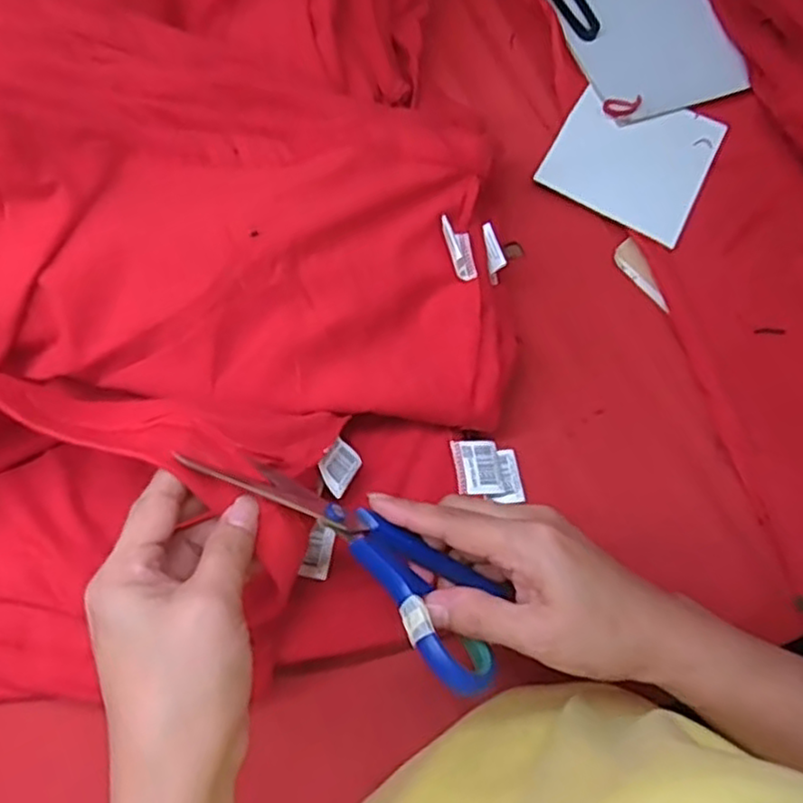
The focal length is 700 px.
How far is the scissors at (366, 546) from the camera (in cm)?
31.7
